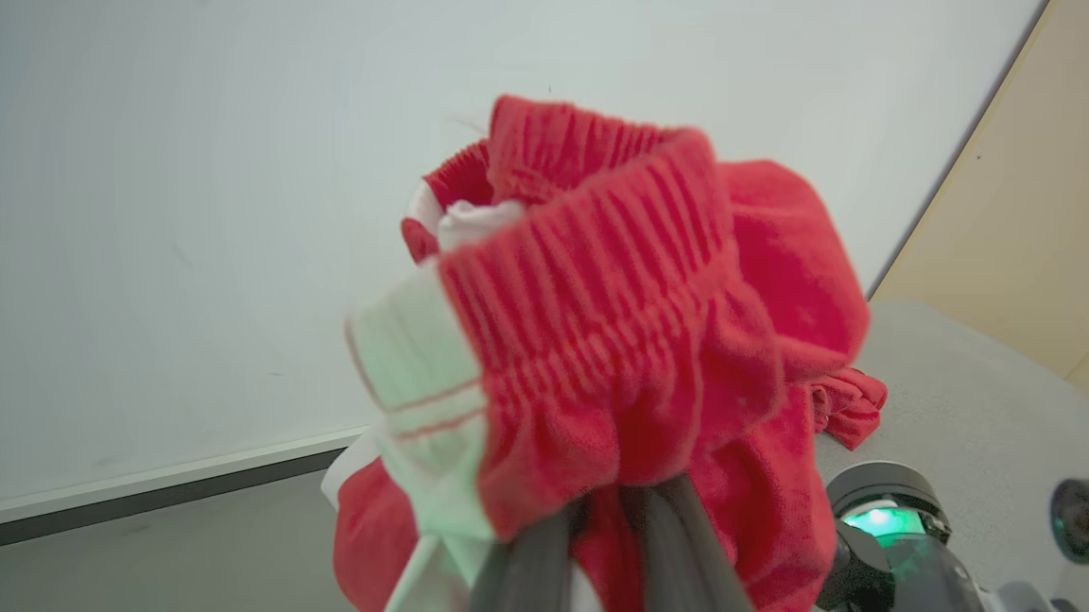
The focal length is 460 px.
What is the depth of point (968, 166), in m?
1.139
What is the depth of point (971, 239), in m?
1.158
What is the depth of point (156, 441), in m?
0.559
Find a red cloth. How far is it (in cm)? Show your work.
Location: (849, 393)
Endpoints: (831, 433), (861, 372)
Size in the image = sqrt((861 - 831)^2 + (433 - 372)^2) = 68 px
True size: about 7.6 cm
Distance = focal length * true size / size in the image = 460 * 7.6 / 68 = 51.4 cm
